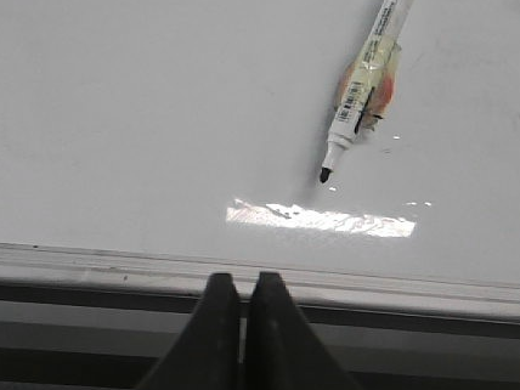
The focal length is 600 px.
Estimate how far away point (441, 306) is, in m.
0.322
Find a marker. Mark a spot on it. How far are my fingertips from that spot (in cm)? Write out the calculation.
Where the fingertips would meet: at (245, 316), depth ≈ 11.6 cm
Marker: at (369, 85), depth ≈ 31.9 cm
Ahead = object depth - fingertip depth = 31.9 - 11.6 = 20.3 cm
Right of the fingertips ≈ 6.6 cm
Down from the fingertips ≈ -6.5 cm
Total distance = sqrt(ahead^2 + right^2 + down^2) = sqrt(20.3^2 + 6.6^2 + (-6.5)^2) = 22.3 cm
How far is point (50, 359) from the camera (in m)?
0.349
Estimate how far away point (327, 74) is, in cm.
34.1
